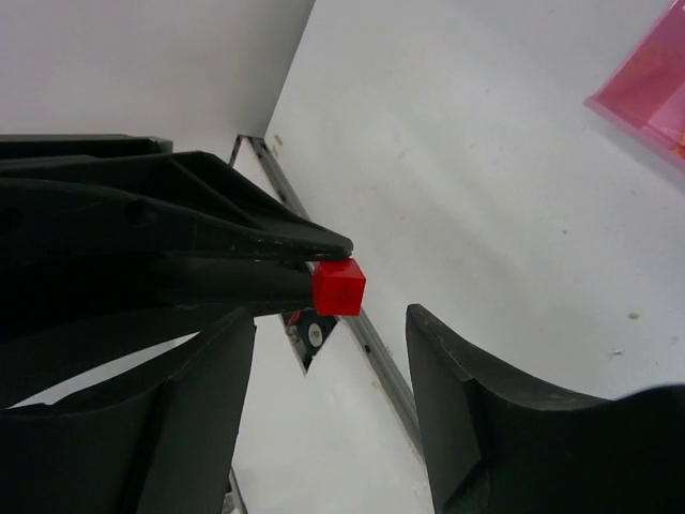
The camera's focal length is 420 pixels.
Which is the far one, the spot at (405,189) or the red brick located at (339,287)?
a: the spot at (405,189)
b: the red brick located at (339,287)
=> a
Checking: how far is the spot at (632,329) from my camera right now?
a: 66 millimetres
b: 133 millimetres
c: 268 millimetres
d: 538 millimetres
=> c
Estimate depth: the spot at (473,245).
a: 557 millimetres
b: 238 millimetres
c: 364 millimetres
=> c
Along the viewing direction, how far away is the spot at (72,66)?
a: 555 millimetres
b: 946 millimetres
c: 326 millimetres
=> a
